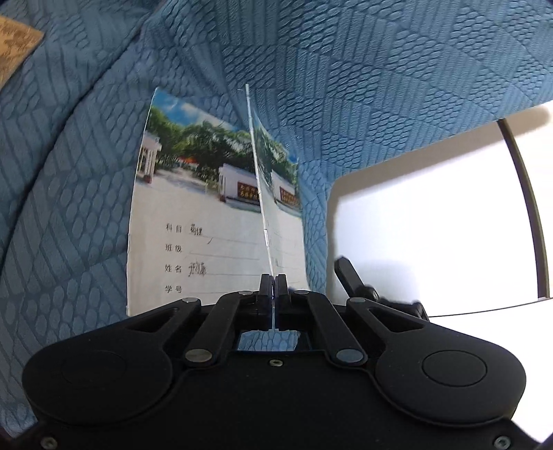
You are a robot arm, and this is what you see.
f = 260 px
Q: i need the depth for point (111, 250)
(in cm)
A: The camera is 13.3 centimeters from point (111, 250).
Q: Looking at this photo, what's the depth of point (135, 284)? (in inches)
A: 5.6 inches from the camera.
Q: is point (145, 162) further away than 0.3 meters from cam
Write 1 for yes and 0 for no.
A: 0
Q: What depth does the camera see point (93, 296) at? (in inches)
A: About 4.6 inches.
